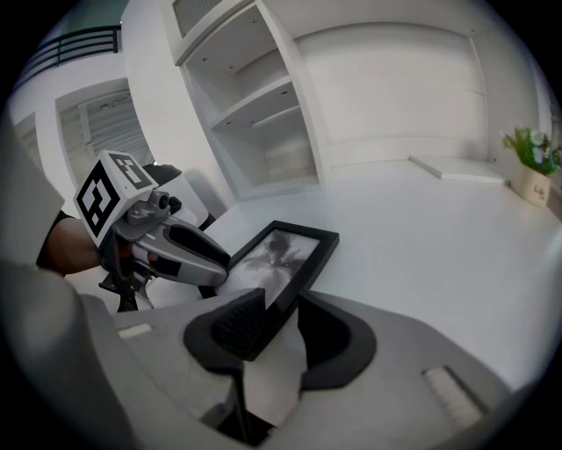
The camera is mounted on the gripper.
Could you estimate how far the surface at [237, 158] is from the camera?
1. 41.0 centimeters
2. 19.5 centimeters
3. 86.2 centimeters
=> 1. 41.0 centimeters
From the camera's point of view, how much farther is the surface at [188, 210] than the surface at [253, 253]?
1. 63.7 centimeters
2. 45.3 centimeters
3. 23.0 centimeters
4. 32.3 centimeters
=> 2. 45.3 centimeters
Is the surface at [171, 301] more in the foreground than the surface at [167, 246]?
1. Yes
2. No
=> 2. No
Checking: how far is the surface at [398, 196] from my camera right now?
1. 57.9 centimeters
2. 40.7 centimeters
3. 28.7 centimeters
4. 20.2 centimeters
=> 4. 20.2 centimeters
